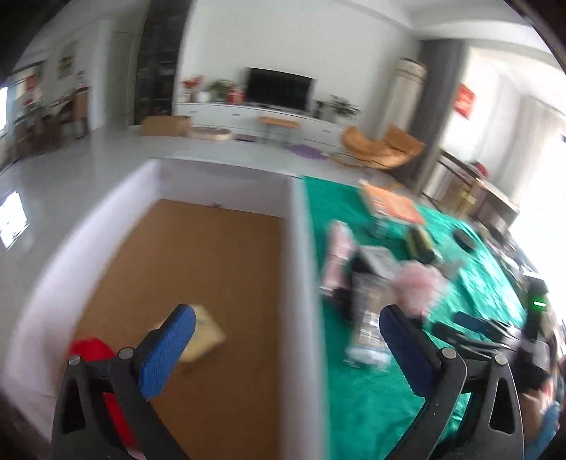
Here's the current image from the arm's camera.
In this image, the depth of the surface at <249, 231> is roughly 40.3 cm.
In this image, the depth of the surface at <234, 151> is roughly 209.9 cm.
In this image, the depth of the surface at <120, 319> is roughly 21.5 cm.
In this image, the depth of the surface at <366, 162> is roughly 193.3 cm.
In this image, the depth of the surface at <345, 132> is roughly 205.5 cm.
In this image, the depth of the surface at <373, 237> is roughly 48.7 cm.
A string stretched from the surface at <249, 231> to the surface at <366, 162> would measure 191.0 cm.
